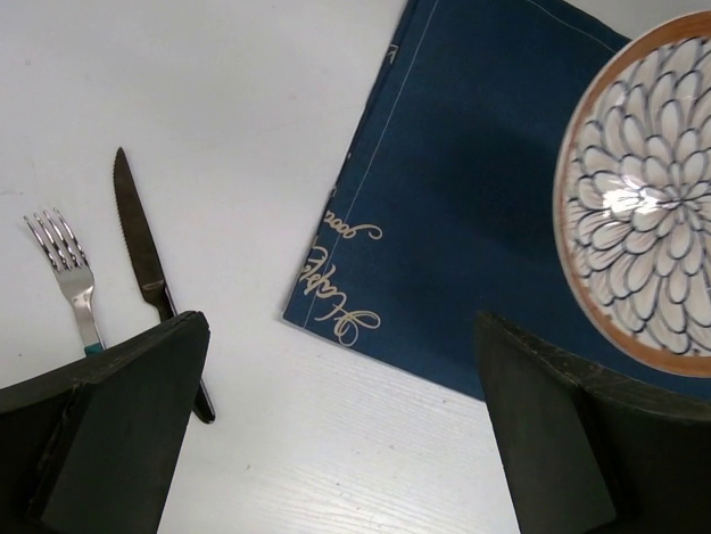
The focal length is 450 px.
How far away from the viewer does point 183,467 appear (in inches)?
12.88

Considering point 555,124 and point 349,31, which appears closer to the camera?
point 349,31

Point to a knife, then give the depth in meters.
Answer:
(142, 248), 0.331 meters

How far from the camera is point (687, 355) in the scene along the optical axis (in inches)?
10.38

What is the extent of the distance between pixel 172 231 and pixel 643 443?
13.13 inches

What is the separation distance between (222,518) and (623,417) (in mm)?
342

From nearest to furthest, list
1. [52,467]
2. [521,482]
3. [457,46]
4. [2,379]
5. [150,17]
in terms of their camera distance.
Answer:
[52,467], [521,482], [2,379], [150,17], [457,46]

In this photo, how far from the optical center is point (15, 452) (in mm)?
68

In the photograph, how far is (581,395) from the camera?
0.079 meters

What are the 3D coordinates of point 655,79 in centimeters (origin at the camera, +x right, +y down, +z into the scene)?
(17.4, -10.9, 25.6)

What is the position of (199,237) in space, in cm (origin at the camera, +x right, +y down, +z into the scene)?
(-11.9, -2.3, 34.1)

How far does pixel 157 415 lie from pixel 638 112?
0.959 feet

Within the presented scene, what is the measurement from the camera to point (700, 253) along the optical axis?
10.94 inches

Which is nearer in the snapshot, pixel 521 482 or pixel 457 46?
pixel 521 482

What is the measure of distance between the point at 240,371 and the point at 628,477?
30.7 centimetres

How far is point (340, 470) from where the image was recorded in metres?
0.347

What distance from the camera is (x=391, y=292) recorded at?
363mm

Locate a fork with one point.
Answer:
(68,271)

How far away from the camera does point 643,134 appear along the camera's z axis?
0.868ft
